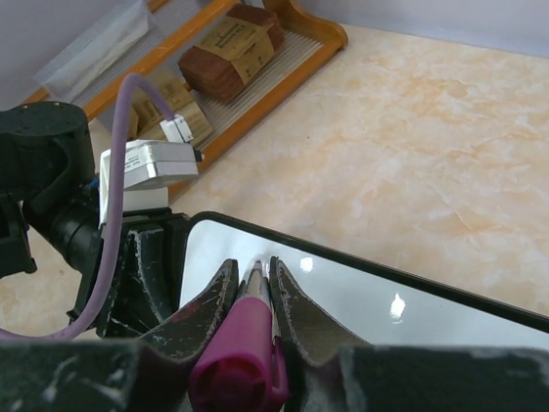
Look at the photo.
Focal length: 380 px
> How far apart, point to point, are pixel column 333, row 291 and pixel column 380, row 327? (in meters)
The actual distance between pixel column 333, row 291 and pixel column 380, row 327 is close to 0.031 m.
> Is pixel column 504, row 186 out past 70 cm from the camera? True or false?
False.
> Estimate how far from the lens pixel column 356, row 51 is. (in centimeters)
The camera sees pixel column 356, row 51 at a depth of 59.8 cm.
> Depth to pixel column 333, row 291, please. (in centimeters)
Relative to the camera, pixel column 333, row 291 sits at a depth of 21.2 cm.
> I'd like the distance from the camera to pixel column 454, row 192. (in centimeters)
The estimated depth of pixel column 454, row 192 from the camera is 41.7 cm.
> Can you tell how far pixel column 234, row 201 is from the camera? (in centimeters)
From where the picture was taken, pixel column 234, row 201 is about 51.6 cm away.
